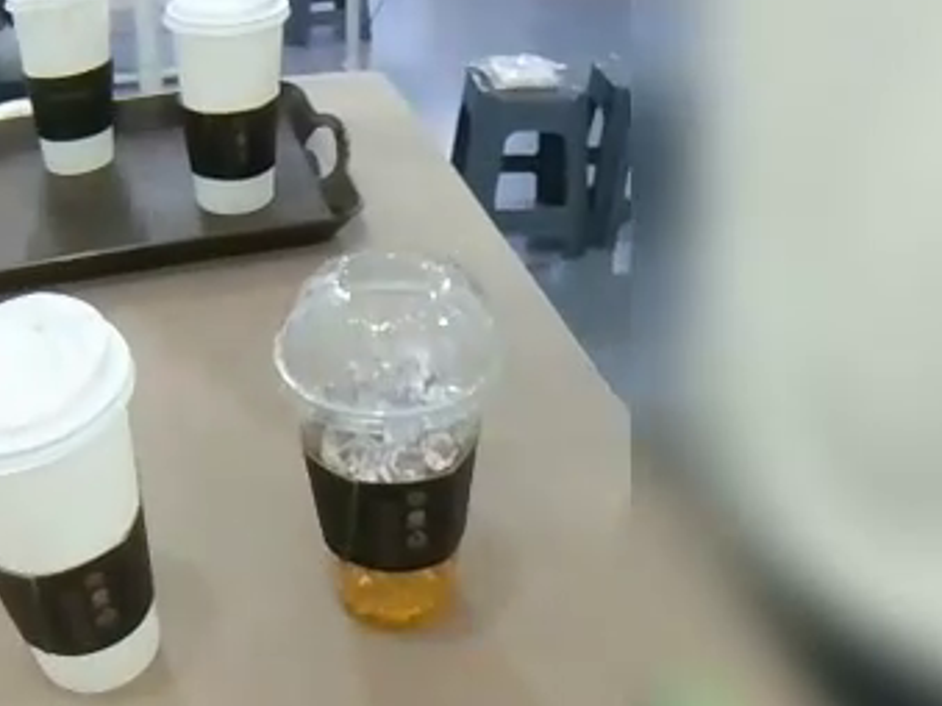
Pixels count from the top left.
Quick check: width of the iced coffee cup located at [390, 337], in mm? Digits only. 71
